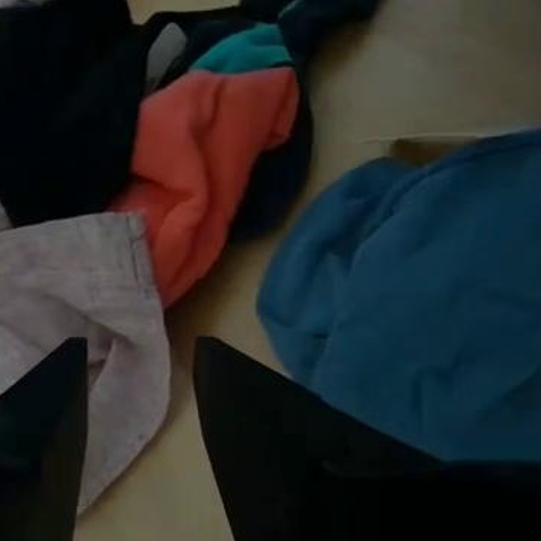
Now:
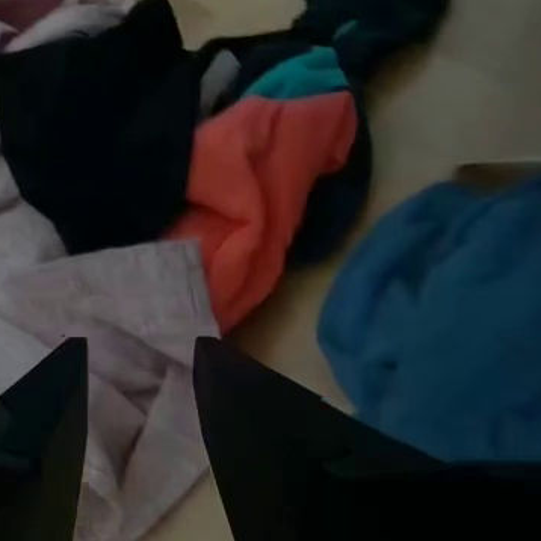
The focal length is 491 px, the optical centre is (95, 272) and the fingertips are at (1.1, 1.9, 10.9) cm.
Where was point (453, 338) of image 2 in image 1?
[379, 306]
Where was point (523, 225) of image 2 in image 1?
[448, 199]
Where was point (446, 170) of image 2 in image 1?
[383, 144]
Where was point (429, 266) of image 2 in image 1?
[361, 239]
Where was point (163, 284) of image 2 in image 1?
[108, 258]
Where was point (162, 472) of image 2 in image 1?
[105, 445]
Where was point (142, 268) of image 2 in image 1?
[87, 241]
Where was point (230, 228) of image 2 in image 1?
[174, 202]
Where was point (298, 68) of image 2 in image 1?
[243, 44]
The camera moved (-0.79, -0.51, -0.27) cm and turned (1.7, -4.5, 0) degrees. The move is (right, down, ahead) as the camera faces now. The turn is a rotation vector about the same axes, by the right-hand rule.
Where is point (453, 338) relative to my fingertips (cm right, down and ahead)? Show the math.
In image 1: (379, 306)
Lens distortion: small
With the camera's turn undone = (379, 306) rotated by (-1.7, 4.5, 0) degrees = (434, 323)
Parallax in x = 434 - 453 = -19 px
Pixels from centre = 434 - 95 = 339 px
Depth = (focal length × move right - pixels from centre × move ahead) / parallax = (491 × (-0.79) - 339 × (-0.27)) / (-19) = (-387.89 - (-91.53)) / (-19) = -296.36 / (-19) = 15.6 cm
Right of the camera = (x - centre x) × depth / focal length = (453 - 95) × 15.6 / 491 = 11.4 cm
Down from the camera = (y - centre y) × depth / focal length = (338 - 272) × 15.6 / 491 = 2.1 cm
Offset = (right, down, depth) - fingertips = (11.4, 2.1, 15.6) - (1.1, 1.9, 10.9) = (10.3, 0.2, 4.7) cm
Between the fingers? no
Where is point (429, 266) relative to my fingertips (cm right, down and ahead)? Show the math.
In image 1: (361, 239)
Lens distortion: small, but the shift is too small to rely on once the turn is undone
Estimated depth ≈ 18.7 cm
Right of the camera ≈ 12.9 cm
Down from the camera ≈ -0.2 cm
Offset = (right, down, depth) - fingertips = (12.9, -0.2, 18.7) - (1.1, 1.9, 10.9) = (11.8, -2.1, 7.8) cm
Between the fingers? no
